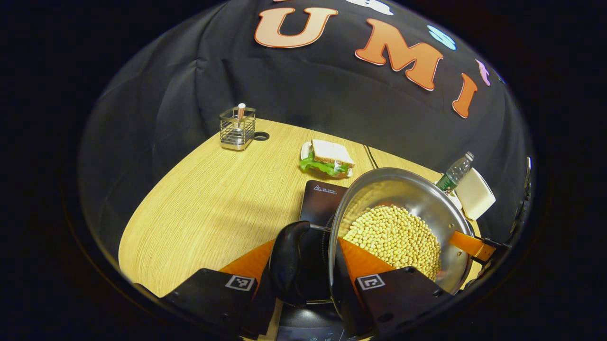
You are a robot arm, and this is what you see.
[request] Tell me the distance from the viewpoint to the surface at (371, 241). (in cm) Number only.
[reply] 16.0
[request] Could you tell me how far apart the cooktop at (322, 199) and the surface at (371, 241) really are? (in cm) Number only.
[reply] 11.1
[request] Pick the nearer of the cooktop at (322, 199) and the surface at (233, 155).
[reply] cooktop at (322, 199)
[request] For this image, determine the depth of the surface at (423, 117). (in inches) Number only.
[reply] 18.7
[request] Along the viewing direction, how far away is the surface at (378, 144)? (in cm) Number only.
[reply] 62.6
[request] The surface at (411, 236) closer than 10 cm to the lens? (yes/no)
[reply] no
